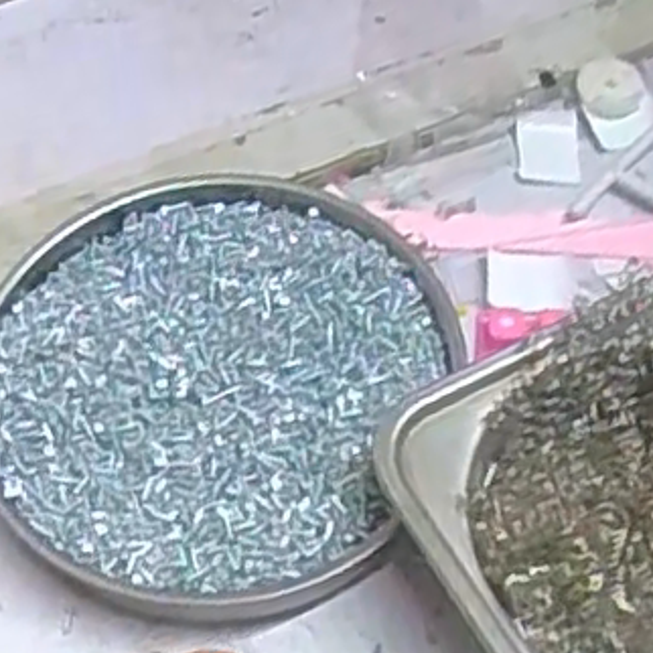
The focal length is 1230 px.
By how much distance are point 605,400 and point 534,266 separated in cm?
8.2

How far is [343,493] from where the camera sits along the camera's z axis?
1.046 feet

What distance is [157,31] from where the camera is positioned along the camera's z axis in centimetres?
44.2

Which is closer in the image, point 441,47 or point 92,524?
point 92,524

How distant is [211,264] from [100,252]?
1.37 inches

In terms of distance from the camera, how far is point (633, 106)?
42.3 centimetres

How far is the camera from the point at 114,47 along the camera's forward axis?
43.8 cm

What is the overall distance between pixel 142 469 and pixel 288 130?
14.0 centimetres

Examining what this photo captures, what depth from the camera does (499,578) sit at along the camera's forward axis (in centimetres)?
28.8

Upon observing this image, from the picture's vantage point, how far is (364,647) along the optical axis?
31.9 centimetres

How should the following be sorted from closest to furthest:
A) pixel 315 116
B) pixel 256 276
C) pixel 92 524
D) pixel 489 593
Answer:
pixel 489 593
pixel 92 524
pixel 256 276
pixel 315 116

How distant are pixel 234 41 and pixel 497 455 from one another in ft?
0.661

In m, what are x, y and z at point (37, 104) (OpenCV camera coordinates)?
(-0.100, -0.077, 0.420)

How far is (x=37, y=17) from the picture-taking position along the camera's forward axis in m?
0.448

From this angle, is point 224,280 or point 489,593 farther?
point 224,280

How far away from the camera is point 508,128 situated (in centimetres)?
41.9

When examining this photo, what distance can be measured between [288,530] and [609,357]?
9.4 cm

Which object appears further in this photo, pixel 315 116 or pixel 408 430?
pixel 315 116

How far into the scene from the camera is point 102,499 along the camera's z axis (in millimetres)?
325

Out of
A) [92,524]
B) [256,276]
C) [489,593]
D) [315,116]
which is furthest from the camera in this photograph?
[315,116]

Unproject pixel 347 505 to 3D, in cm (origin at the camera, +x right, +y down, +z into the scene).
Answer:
(0.5, 4.6, 31.8)

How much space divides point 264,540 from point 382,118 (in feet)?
0.536

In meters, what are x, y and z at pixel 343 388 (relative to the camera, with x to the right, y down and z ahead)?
(0.005, 0.017, 0.339)
